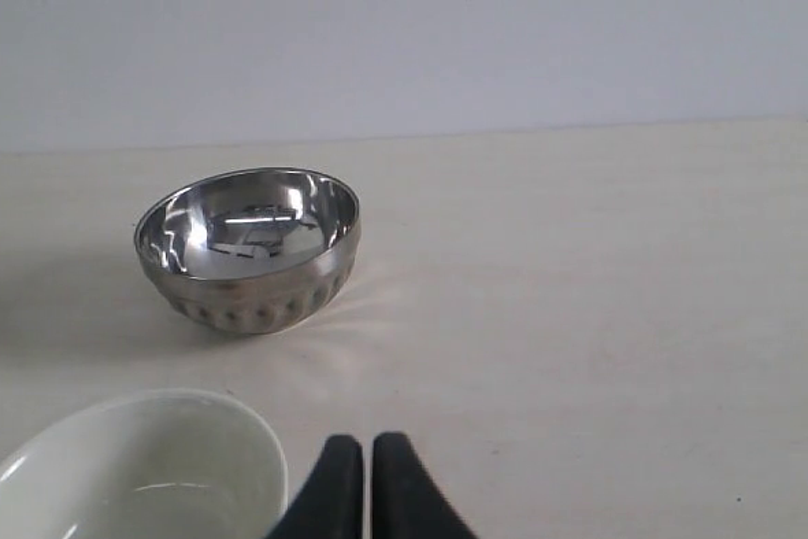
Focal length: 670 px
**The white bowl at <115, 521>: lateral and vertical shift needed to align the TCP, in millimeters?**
114 millimeters to the left, 130 millimeters down.

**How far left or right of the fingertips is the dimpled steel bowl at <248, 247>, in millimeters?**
77 millimeters to the left.

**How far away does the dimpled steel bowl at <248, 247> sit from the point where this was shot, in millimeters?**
442 millimeters.

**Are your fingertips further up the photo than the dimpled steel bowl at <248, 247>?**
No.

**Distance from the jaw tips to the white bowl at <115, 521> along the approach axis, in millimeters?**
155 millimeters.

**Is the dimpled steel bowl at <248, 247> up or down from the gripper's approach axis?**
Down.

